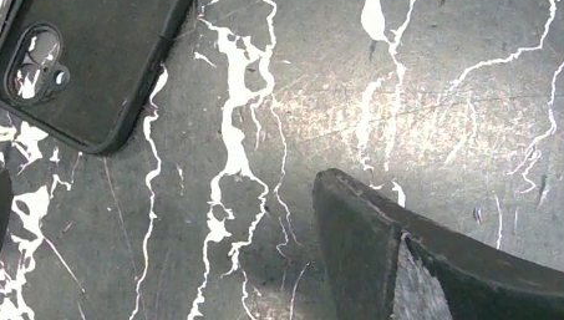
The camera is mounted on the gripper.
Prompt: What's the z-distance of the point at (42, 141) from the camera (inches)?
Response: ~9.3 inches

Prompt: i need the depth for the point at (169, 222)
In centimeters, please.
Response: ~22.9 centimeters

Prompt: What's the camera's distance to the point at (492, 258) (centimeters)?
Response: ~9.1 centimeters

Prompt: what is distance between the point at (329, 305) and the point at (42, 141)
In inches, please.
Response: ~5.7 inches

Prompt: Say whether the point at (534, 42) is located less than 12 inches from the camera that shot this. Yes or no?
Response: Yes

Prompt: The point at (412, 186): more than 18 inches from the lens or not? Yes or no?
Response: No

